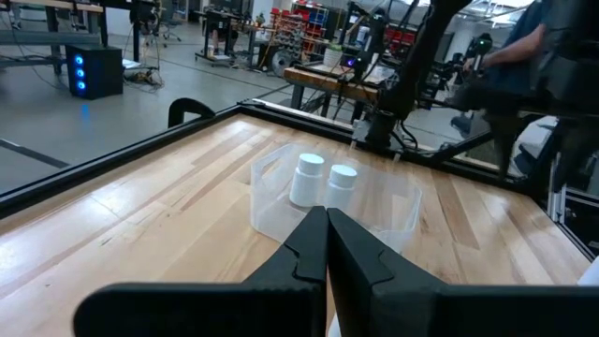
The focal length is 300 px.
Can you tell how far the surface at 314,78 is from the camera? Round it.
1.6 meters
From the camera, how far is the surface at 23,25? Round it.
3.1 meters
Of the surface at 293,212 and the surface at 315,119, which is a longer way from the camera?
the surface at 315,119
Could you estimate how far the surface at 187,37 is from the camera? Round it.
5.3 meters
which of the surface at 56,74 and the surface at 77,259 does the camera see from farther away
the surface at 56,74
